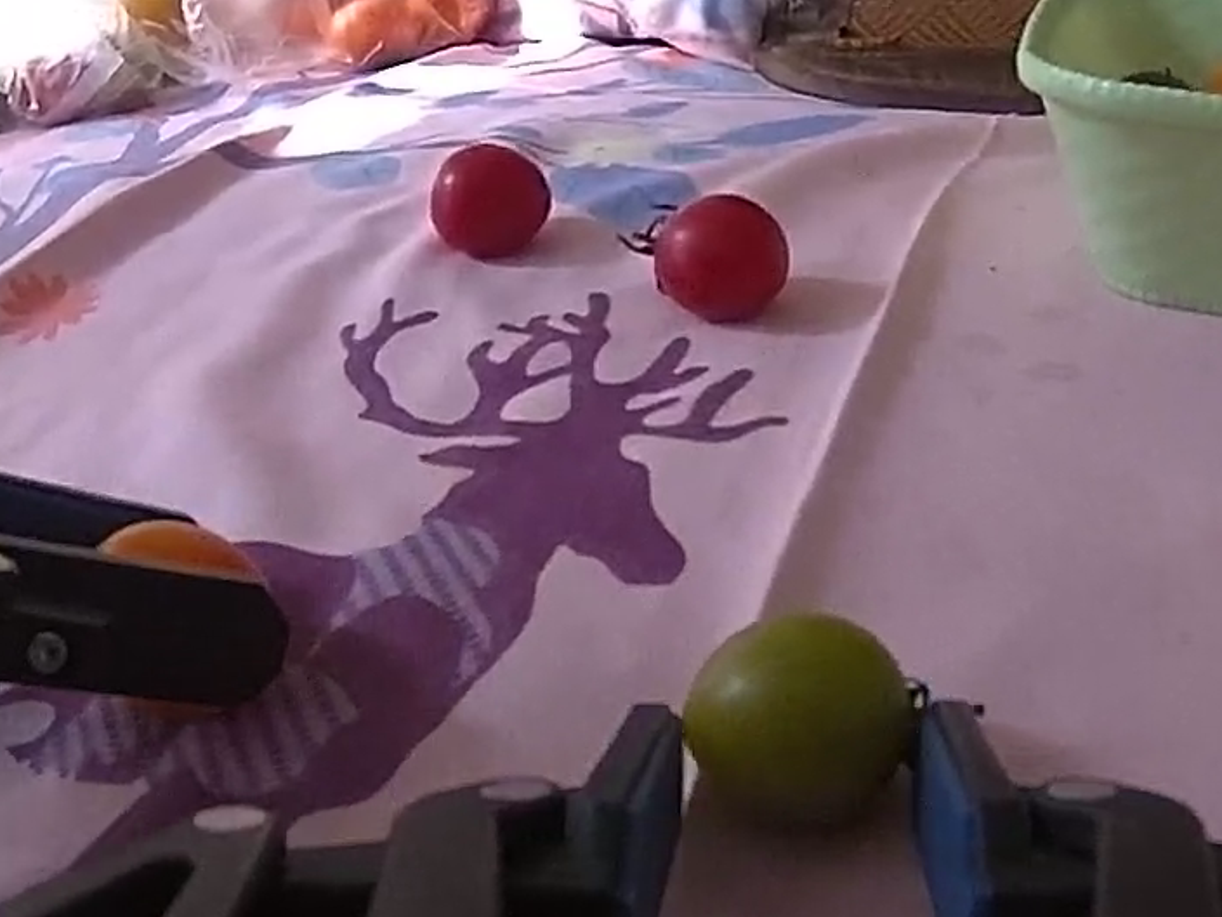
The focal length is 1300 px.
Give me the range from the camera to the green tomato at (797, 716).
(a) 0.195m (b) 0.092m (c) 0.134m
c
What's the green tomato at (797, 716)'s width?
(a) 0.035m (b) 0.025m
b
